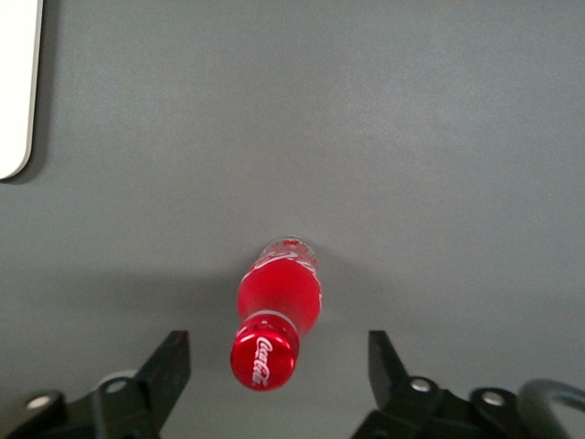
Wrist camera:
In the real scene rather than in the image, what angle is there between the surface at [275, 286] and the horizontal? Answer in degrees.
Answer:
73 degrees.
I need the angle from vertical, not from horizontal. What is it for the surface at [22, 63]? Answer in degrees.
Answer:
87 degrees.
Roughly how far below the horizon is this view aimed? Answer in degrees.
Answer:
85 degrees.
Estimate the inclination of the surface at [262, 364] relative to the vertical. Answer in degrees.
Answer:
88 degrees.
